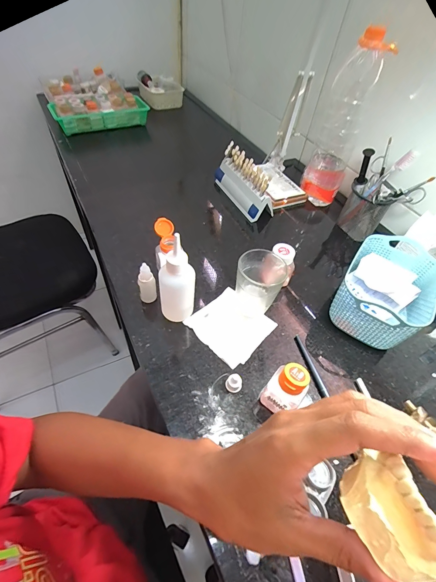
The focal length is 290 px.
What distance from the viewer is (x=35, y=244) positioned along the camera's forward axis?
88.2 cm

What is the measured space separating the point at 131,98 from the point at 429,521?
115.9 cm

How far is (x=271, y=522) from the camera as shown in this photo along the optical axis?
0.544ft

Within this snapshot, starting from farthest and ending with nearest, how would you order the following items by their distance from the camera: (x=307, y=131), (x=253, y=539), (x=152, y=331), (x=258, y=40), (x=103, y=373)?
1. (x=103, y=373)
2. (x=258, y=40)
3. (x=307, y=131)
4. (x=152, y=331)
5. (x=253, y=539)

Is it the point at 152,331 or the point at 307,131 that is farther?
the point at 307,131

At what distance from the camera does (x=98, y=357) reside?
117.0cm

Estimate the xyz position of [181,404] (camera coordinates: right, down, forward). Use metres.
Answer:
(-0.045, 0.139, 0.350)

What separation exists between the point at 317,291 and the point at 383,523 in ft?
1.259

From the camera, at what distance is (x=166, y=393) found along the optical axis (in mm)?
357

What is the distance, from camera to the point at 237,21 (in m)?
0.863

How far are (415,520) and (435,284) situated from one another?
390 millimetres

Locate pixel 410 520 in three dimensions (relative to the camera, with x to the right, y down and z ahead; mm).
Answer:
(87, 104, 129)

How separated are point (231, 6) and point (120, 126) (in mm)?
478

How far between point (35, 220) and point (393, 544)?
1151 millimetres

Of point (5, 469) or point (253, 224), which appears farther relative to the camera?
point (253, 224)

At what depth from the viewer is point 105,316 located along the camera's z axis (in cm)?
132.3

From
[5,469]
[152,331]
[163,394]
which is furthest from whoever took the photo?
[152,331]

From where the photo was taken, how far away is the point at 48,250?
0.887 meters

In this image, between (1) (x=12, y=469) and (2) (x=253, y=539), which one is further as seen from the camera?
(1) (x=12, y=469)

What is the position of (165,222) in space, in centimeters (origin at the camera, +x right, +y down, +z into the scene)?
(-8.4, -10.9, 45.6)

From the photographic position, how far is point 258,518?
0.555 ft

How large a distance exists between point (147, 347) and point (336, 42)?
749 millimetres

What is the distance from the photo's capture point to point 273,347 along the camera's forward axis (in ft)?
1.359
